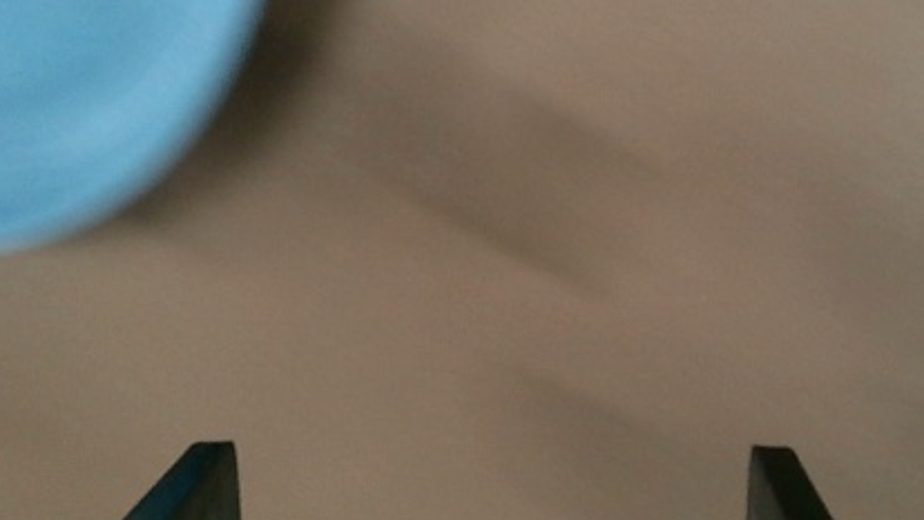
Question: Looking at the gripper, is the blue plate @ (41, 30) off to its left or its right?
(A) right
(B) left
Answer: B

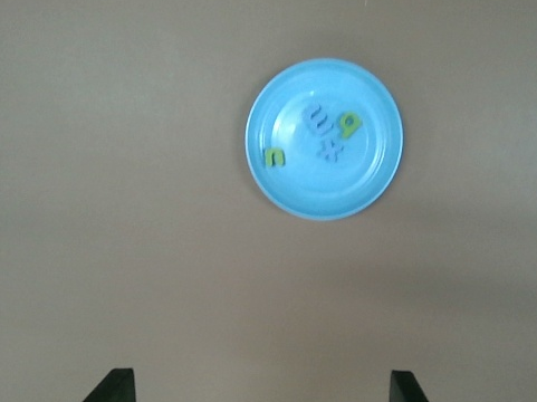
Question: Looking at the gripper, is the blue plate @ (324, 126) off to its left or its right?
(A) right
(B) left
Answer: A

